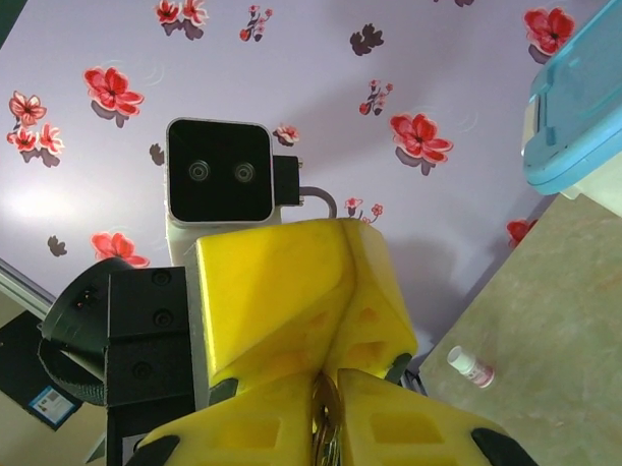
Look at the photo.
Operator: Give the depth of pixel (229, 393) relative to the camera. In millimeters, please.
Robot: 83 mm
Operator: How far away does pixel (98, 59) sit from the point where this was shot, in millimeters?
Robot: 709 mm
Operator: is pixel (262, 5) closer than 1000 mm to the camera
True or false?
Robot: true
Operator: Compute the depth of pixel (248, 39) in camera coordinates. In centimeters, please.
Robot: 69.0 cm
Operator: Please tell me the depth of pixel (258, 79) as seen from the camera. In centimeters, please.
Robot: 69.8 cm
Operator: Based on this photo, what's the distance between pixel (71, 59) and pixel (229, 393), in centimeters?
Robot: 82.8 cm
